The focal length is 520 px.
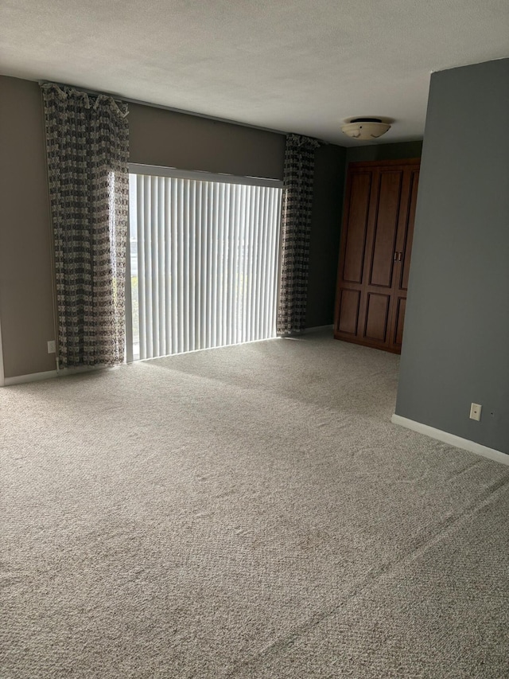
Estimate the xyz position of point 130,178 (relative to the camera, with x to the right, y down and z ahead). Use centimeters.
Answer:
(-117, -151, 485)

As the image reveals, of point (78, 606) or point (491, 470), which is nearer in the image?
point (78, 606)

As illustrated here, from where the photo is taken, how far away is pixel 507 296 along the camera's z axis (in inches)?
128

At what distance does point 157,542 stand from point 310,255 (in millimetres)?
4990

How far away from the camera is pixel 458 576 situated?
230cm

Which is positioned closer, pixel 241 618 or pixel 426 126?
pixel 241 618

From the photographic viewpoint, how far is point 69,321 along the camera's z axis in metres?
4.66

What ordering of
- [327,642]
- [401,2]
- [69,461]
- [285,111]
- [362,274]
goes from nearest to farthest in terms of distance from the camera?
[327,642], [401,2], [69,461], [285,111], [362,274]

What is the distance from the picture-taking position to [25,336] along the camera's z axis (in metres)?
4.49

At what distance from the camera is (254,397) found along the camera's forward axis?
443 centimetres

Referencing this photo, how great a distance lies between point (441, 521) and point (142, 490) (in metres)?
1.62

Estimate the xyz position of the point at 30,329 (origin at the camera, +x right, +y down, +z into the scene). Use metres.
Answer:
(-1.95, -0.09, 4.51)

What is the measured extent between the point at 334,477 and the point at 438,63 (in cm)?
265

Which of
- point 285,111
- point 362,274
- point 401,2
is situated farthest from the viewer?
point 362,274

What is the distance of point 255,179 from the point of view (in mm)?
5879

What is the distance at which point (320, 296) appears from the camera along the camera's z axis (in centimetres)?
712

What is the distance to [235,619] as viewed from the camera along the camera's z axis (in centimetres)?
200

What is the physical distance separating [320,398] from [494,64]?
270 centimetres

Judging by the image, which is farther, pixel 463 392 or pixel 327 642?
pixel 463 392

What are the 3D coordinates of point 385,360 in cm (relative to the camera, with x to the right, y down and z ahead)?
(147, 24, 580)

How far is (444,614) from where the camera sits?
208cm

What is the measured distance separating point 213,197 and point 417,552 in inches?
164

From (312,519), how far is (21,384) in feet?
9.86
